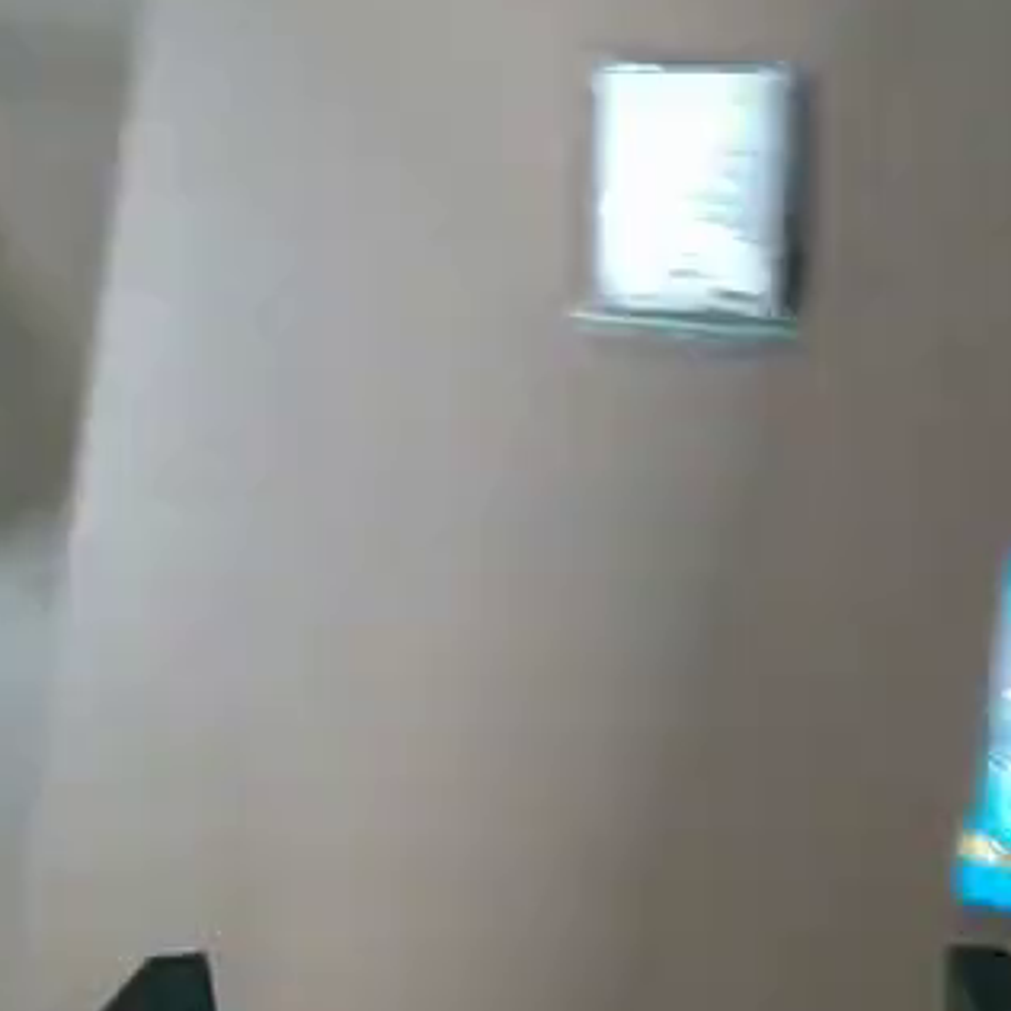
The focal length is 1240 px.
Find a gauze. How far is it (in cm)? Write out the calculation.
Location: (695, 193)
Edge pixels: (690, 323), (701, 61)
Apparent span = sqrt((701 - 690)^2 + (323 - 61)^2) = 262 px
Actual span ≈ 10.7 cm
Depth = focal length * actual span / apparent span = 1240 * 10.7 / 262 = 50.6 cm
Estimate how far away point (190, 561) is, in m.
0.585
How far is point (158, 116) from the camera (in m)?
0.540
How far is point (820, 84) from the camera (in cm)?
52.4
